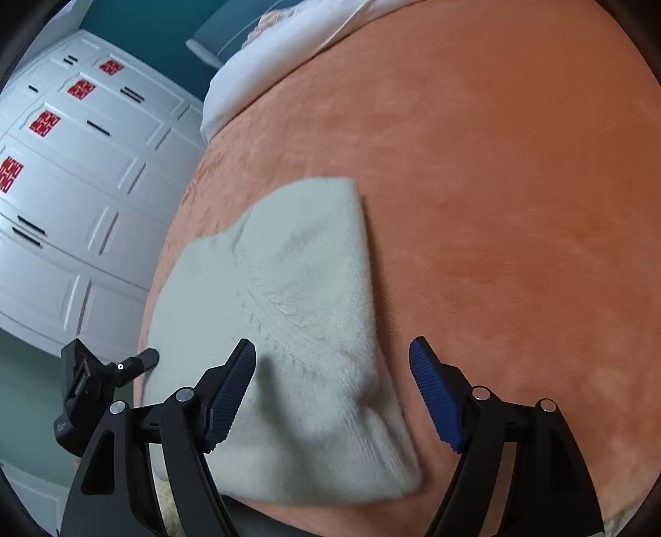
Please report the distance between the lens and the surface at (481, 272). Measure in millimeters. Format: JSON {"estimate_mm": 121}
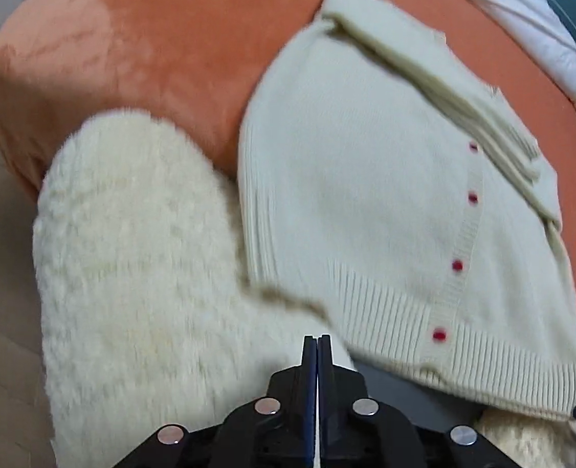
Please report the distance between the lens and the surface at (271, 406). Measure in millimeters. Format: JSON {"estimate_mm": 69}
